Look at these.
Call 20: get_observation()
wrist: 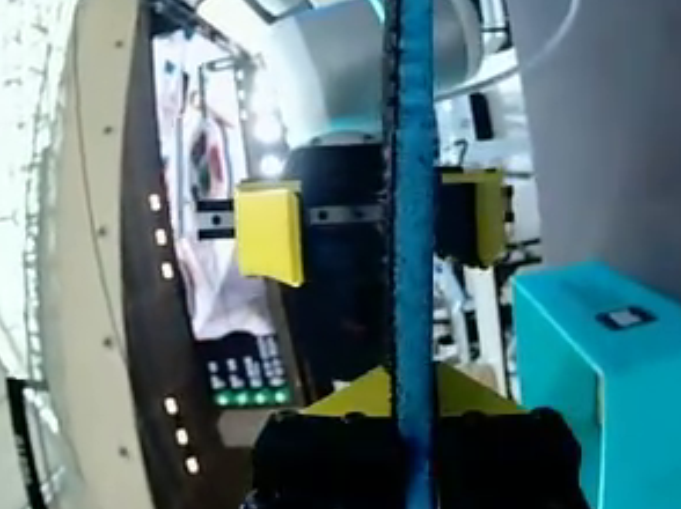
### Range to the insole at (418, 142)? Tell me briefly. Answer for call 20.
Around 0.3 feet.

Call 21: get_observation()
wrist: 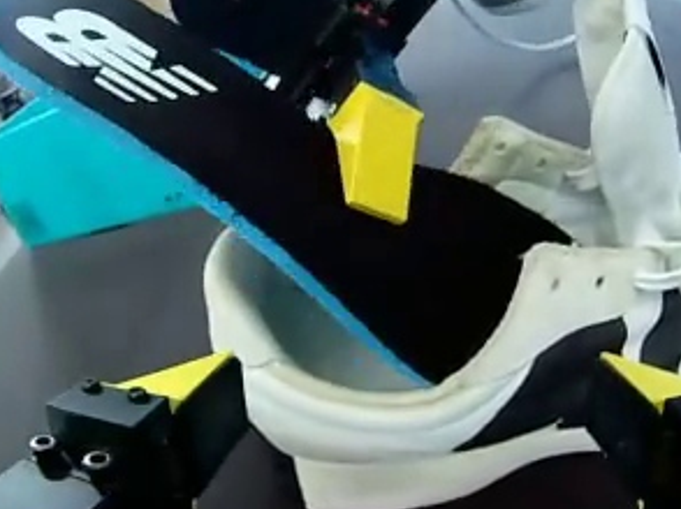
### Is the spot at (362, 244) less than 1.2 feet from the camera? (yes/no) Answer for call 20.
Yes

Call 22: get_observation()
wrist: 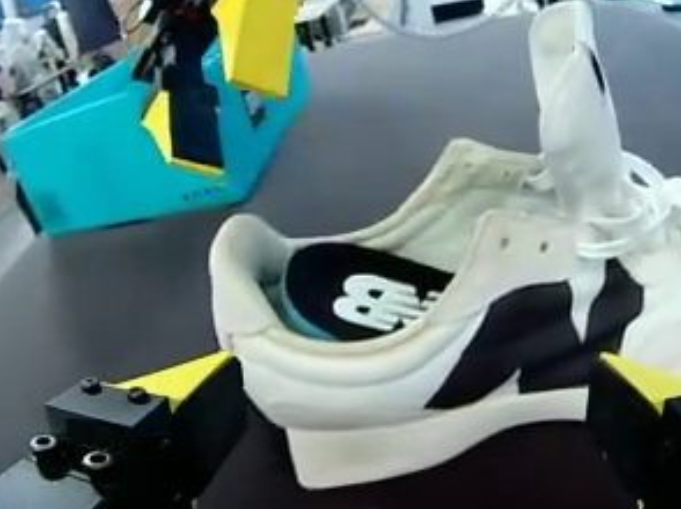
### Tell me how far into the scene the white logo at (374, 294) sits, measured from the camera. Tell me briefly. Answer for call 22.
0.7 feet, roughly.

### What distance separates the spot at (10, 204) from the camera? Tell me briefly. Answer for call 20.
Somewhere near 15.0 feet.

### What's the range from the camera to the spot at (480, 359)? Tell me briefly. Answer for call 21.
0.4 feet.

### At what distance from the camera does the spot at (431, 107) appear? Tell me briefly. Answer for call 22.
It's about 1.9 feet away.

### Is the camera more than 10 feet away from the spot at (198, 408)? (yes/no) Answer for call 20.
Yes

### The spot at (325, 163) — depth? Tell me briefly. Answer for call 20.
Somewhere near 0.7 feet.

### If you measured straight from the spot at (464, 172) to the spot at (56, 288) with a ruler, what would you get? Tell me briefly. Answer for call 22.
Looks like 1.4 feet.

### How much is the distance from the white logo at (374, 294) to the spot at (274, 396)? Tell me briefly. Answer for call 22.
Around 0.2 feet, point to point.

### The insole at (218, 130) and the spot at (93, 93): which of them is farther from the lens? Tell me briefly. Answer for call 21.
The insole at (218, 130) is the farther one.

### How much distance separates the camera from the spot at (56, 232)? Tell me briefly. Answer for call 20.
About 16.7 feet.

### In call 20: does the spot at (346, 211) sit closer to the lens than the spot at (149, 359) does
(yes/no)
Yes

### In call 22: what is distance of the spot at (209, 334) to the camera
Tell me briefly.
Depth: 1.1 feet.

